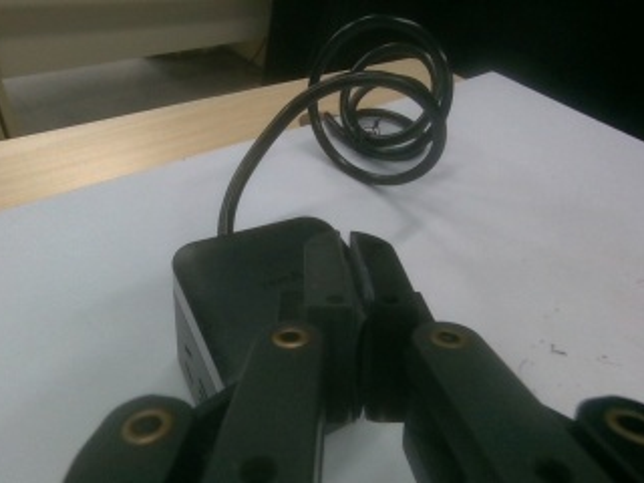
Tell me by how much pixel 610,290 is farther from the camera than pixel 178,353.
86 mm

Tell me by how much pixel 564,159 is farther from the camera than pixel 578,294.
121 mm

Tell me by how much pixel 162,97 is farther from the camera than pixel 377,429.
1338 mm

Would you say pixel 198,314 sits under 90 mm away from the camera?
No

